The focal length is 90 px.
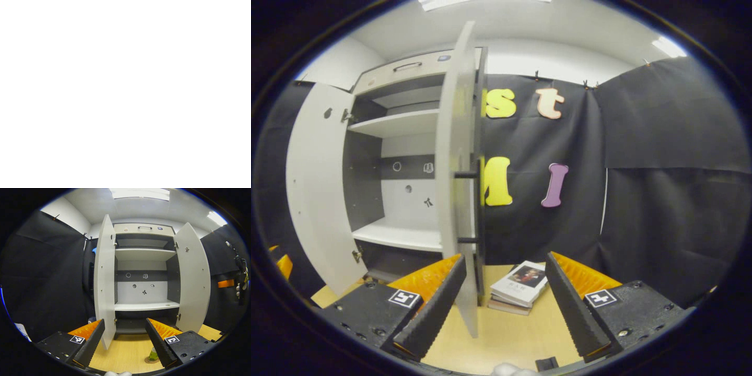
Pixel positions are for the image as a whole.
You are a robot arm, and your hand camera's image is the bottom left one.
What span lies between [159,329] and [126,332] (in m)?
0.468

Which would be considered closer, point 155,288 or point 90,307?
point 155,288

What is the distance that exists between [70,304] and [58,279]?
1.130 ft

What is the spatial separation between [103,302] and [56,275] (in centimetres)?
71.3

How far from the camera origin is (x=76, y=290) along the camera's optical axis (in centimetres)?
91.1

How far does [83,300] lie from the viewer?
3.342ft

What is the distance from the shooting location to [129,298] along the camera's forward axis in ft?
2.450

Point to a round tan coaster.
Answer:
[150, 362]

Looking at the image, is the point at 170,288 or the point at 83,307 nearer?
the point at 170,288

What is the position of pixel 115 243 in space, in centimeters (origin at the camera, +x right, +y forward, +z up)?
(-6.9, 50.4, 29.4)

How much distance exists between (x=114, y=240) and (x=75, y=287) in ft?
2.546

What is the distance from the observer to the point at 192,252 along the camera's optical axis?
1.044ft

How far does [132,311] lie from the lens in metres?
0.697

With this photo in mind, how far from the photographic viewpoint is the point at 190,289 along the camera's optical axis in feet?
1.193

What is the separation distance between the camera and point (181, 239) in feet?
1.261

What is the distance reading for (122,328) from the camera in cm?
50.6

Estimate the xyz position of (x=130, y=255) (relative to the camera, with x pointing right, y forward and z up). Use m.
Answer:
(0.044, 0.624, 0.239)

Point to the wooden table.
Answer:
(126, 352)

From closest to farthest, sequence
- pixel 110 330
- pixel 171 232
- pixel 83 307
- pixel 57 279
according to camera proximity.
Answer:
1. pixel 110 330
2. pixel 171 232
3. pixel 57 279
4. pixel 83 307
